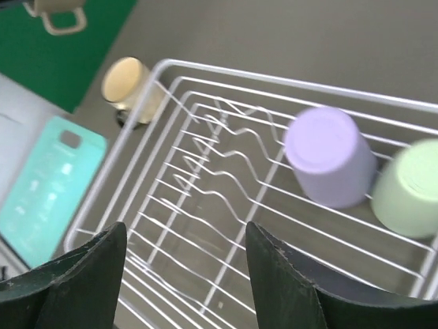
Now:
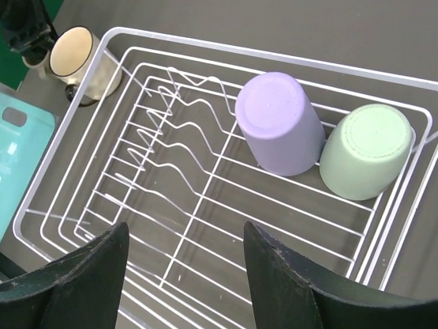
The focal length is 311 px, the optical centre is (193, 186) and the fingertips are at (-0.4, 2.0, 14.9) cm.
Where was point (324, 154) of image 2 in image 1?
[377, 188]
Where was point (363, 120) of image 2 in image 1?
[421, 156]
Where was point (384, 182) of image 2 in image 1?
out of view
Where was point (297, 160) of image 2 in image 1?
[348, 193]
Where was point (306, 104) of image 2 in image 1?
[358, 140]
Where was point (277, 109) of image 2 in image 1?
[328, 144]
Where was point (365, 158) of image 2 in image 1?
[423, 196]
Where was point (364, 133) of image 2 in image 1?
[422, 169]
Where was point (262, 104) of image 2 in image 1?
[312, 139]
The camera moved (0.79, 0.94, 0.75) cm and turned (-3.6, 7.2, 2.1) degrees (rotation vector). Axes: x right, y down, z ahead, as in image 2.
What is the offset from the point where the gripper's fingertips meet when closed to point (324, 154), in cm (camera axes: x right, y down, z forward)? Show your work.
Same point in image 1: (377, 188)
Lens distortion: small
Corrected for the turn = (377, 188) rotated by (3.6, -7.2, -2.1) degrees = (328, 163)
Shift in y = 163 - 154 = 9 px, too small to triangulate
Depth by eye: about 32.0 cm
Right of the camera: about 13.7 cm
Down from the camera: about -3.3 cm
Offset = (right, down, depth) - fingertips = (13.7, -3.3, 32.0) - (-0.4, 2.0, 14.9) = (14.1, -5.3, 17.1) cm
Between the fingers? no
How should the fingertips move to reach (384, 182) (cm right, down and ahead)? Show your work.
Same point in image 1: out of view, so can't triangulate
Depth by eye: about 28.9 cm
Right of the camera: about 18.1 cm
Down from the camera: about -0.4 cm
Offset = (right, down, depth) - fingertips = (18.1, -0.4, 28.9) - (-0.4, 2.0, 14.9) = (18.5, -2.4, 14.0) cm
Between the fingers? no
